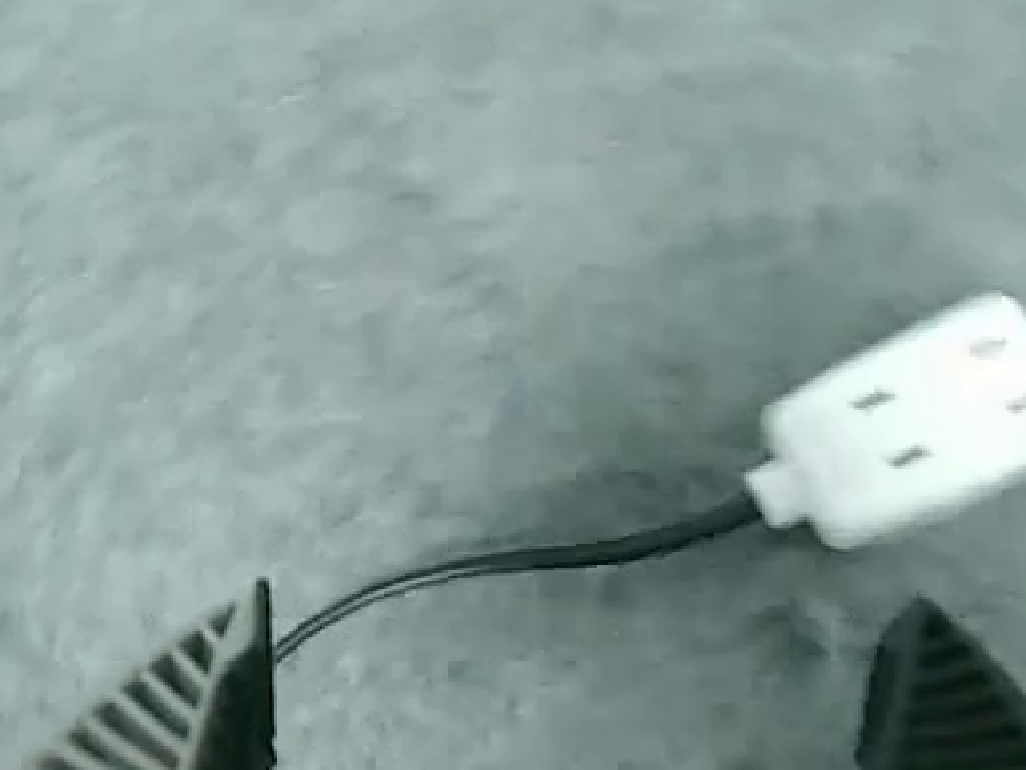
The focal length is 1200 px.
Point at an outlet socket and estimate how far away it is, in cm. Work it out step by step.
Pixel: (926, 419)
Endpoints: (869, 347), (954, 510)
Size in pixels = √((954 − 869)² + (510 − 347)²) = 184 px
Real size ≈ 3.3 cm
Depth = focal length × real size ÷ size in pixels = 1200 × 3.3 ÷ 184 = 21.5 cm
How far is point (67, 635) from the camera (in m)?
0.263
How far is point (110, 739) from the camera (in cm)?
10.0
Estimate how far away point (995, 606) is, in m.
0.220
